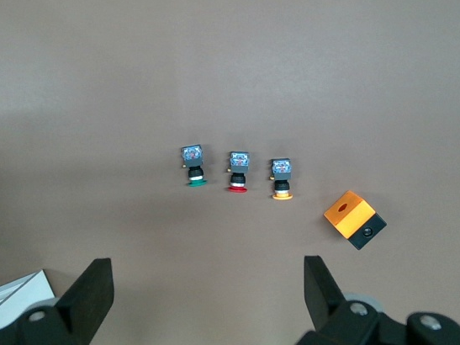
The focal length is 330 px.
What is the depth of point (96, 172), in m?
0.652
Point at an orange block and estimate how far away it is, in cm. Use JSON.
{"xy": [350, 212], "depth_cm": 58.8}
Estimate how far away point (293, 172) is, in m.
0.653
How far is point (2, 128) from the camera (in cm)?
64.2
